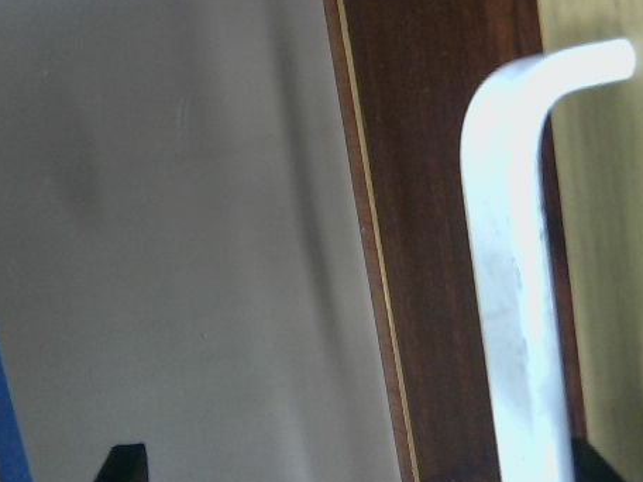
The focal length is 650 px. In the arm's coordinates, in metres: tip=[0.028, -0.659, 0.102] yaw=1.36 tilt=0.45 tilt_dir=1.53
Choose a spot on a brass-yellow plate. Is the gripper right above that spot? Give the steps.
Brass-yellow plate: at (626, 245)
Where the gripper would land: (210, 361)
Error right in the picture ≈ 0.054 m
Error up in the picture ≈ 0.052 m
Picture right, in the arm's axes = (cos(yaw), sin(yaw)) = (cos(1.36), sin(1.36)) = (0.209, 0.978)
Picture up, in the arm's axes = (-sin(yaw), cos(yaw)) = (-0.978, 0.209)
Move = error right * picture right + error up * picture up = 0.054 * (0.209, 0.978) + 0.052 * (-0.978, 0.209) = (-0.040, 0.064) m
Goal = tip + move = (0.028, -0.659) + (-0.040, 0.064) = (-0.012, -0.595) m
Distance to move = sqrt((-0.040)^2 + 0.064^2) = 0.075 m
Lined up (within 0.02 m)? 0.075 >= 0.02, so no
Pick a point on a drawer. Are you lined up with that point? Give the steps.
Drawer: at (429, 233)
Where the gripper would land: (210, 361)
Error right in the picture ≈ 0.067 m
Error up in the picture ≈ 0.050 m
Picture right, in the arm's axes = (cos(yaw), sin(yaw)) = (cos(1.36), sin(1.36)) = (0.209, 0.978)
Picture up, in the arm's axes = (-sin(yaw), cos(yaw)) = (-0.978, 0.209)
Move = error right * picture right + error up * picture up = 0.067 * (0.209, 0.978) + 0.050 * (-0.978, 0.209) = (-0.035, 0.076) m
Goal = tip + move = (0.028, -0.659) + (-0.035, 0.076) = (-0.007, -0.583) m
Distance to move = sqrt((-0.035)^2 + 0.076^2) = 0.084 m
Lined up (within 0.02 m)? 0.084 >= 0.02, so no
